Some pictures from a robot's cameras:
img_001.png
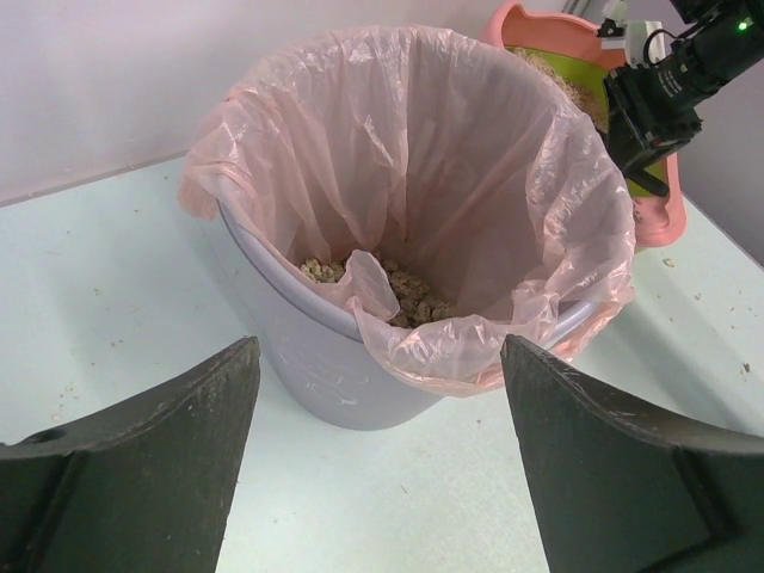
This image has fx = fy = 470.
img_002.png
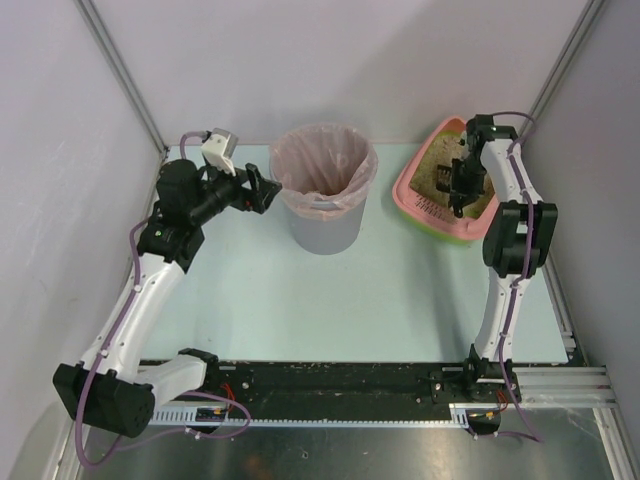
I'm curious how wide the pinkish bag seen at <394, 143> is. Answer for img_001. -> That'd be about 10 in.
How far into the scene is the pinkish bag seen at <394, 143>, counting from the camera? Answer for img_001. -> 14 in, roughly.
